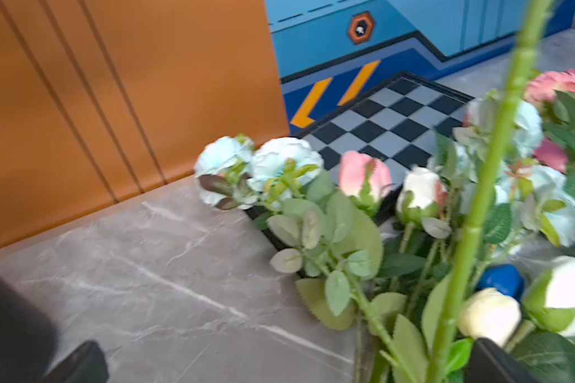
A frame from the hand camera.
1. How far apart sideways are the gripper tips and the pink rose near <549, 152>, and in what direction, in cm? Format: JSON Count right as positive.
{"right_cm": 26.5}
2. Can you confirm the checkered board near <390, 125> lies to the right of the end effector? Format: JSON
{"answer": true}
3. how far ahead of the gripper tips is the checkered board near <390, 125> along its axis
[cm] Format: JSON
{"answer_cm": 37.9}
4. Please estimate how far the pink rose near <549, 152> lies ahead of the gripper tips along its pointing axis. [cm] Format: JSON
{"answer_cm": 27.3}
